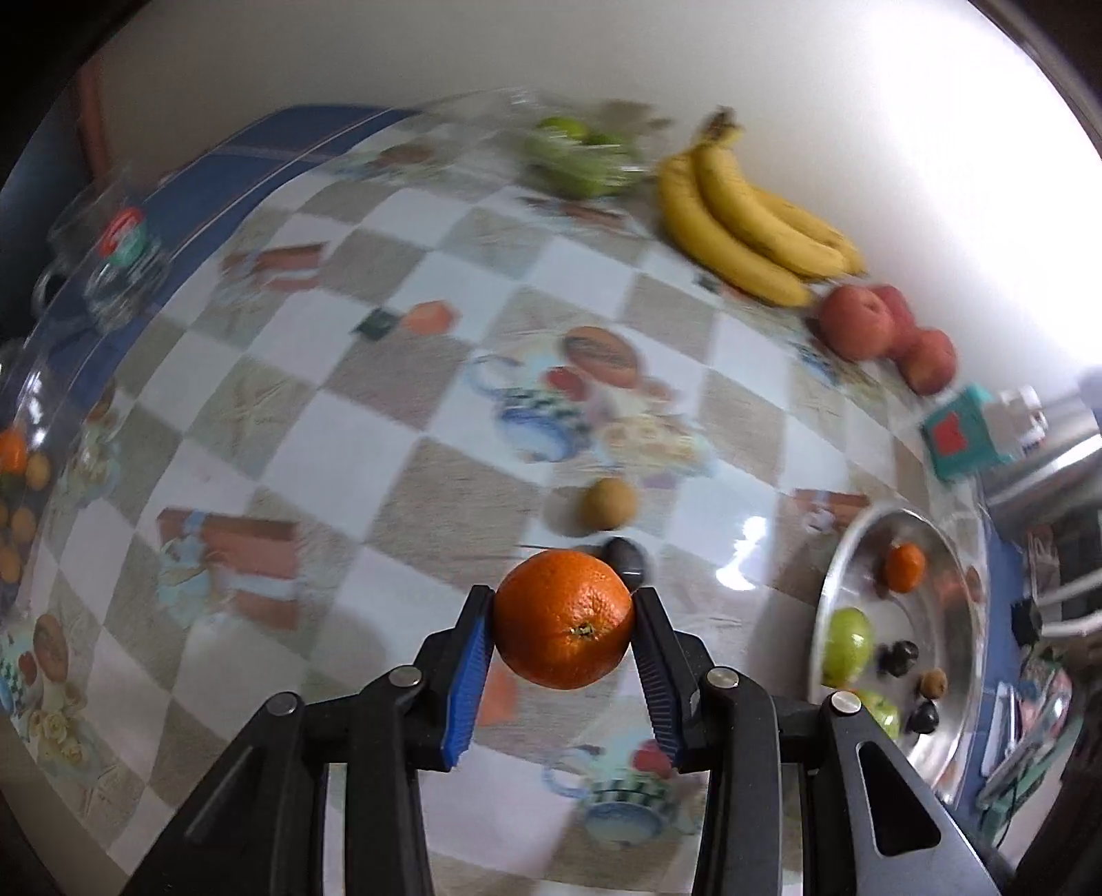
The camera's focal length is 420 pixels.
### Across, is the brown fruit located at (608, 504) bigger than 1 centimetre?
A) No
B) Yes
B

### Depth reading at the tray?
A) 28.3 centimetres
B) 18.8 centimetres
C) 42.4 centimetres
B

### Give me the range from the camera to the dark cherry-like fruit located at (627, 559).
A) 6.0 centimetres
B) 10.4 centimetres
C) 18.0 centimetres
C

